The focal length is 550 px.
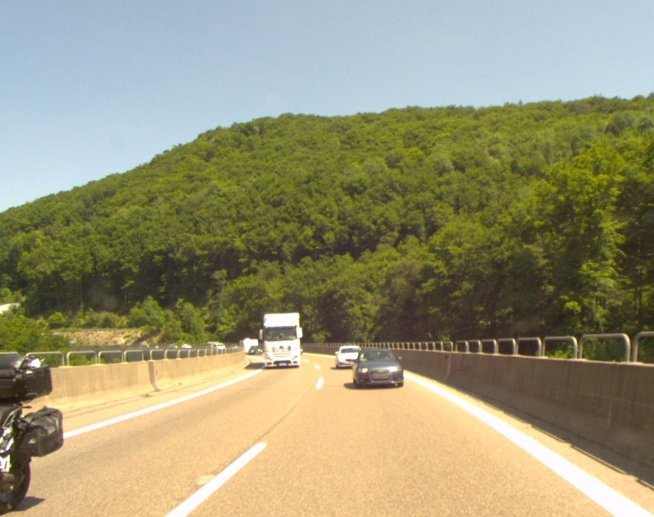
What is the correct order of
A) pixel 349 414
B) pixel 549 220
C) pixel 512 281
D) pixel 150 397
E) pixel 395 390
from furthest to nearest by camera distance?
pixel 512 281 > pixel 549 220 > pixel 150 397 > pixel 395 390 > pixel 349 414

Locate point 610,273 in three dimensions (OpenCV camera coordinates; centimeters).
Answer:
(3454, 179, 6455)

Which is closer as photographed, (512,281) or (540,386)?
(540,386)

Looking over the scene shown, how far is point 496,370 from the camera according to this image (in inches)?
535

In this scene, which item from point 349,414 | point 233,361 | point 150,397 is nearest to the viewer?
point 349,414

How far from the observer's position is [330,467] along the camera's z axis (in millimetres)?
7147

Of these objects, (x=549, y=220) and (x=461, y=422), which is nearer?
(x=461, y=422)

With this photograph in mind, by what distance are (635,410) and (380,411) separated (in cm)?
718

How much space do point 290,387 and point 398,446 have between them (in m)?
13.7

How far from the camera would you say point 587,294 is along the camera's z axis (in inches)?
2736

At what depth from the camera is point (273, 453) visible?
825cm

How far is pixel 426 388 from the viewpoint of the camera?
1837 cm

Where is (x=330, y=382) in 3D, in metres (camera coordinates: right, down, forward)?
(0.20, 5.38, 23.08)

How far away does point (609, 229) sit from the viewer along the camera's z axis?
217ft

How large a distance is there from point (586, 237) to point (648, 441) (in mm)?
67505

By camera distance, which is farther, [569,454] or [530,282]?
[530,282]

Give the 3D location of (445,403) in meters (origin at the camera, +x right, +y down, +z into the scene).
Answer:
(3.12, 3.79, 13.73)

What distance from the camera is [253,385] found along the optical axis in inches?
925

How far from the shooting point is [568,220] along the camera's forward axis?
72198 millimetres

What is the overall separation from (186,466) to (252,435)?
2.60 m

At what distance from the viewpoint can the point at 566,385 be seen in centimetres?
867

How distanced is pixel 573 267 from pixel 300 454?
232 ft

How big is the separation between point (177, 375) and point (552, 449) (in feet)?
62.6
